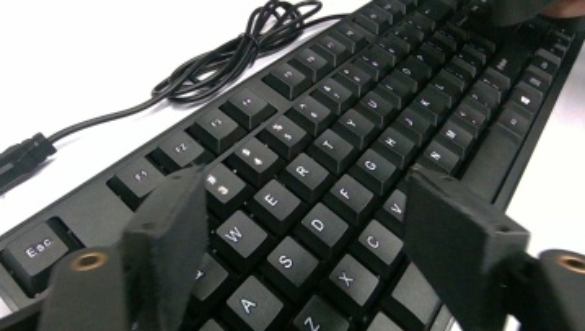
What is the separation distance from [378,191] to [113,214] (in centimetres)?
10.1

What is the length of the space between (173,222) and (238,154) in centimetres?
7.5

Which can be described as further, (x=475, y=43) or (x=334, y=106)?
(x=475, y=43)

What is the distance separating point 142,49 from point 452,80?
175mm

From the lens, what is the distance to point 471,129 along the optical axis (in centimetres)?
17.8

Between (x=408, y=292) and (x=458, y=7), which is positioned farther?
(x=458, y=7)

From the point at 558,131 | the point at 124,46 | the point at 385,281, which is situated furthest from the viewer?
the point at 558,131

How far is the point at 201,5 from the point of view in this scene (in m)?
0.237

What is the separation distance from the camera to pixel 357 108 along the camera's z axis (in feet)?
0.560

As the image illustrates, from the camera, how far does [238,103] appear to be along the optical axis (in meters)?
0.156

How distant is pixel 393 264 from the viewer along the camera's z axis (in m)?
0.128

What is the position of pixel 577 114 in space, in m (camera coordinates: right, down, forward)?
(0.179, -0.032, 0.231)

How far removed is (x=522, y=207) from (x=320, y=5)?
16.5 centimetres

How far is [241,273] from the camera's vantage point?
0.379 feet

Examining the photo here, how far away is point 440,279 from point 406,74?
0.136m

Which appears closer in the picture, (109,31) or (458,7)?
(109,31)

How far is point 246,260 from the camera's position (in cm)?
11.6

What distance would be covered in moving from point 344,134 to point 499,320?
102 mm

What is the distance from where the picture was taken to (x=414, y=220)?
9.7 cm

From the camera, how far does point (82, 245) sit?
11.2 cm

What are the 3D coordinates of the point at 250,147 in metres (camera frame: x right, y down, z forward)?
(-0.017, -0.007, 0.143)

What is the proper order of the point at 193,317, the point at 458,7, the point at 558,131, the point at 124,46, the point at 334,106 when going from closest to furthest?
the point at 193,317 → the point at 334,106 → the point at 124,46 → the point at 558,131 → the point at 458,7

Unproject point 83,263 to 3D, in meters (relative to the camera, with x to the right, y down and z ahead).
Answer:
(-0.036, 0.017, 0.058)
